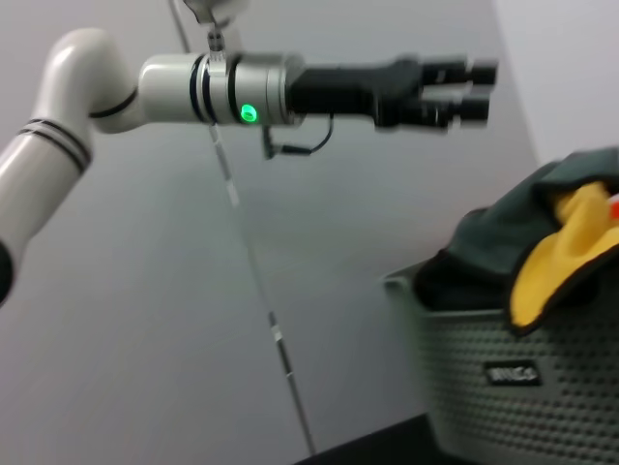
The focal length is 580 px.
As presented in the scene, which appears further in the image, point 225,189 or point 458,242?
point 225,189

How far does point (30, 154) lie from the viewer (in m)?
0.421

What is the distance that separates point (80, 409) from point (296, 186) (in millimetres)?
346

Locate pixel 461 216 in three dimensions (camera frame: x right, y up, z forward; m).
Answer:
(0.186, 0.022, 0.748)

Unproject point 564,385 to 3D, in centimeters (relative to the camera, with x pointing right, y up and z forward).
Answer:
(18.6, -11.3, 44.4)

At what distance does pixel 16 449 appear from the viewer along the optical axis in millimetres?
633

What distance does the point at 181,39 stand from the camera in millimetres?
687

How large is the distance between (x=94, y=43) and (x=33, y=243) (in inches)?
10.92

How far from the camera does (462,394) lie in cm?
53.8

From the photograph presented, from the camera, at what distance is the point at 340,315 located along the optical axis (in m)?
0.713

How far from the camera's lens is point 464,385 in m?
0.532

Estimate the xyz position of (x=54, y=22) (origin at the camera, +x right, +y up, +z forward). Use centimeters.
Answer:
(-29.4, 23.8, 66.5)

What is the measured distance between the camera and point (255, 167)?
696mm

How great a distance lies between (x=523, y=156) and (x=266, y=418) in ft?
1.523

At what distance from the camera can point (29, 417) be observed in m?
0.638

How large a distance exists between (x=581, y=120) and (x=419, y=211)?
21.8 cm

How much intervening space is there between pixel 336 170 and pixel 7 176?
0.392 meters

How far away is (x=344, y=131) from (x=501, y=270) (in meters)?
0.310

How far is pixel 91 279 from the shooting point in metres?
0.655

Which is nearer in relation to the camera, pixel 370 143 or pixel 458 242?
pixel 458 242
